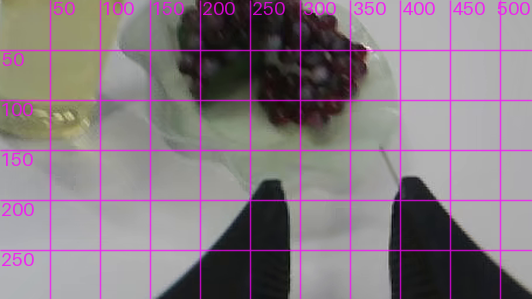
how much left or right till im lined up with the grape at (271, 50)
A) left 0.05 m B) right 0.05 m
A
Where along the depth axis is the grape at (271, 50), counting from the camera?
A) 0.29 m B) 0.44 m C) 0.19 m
B
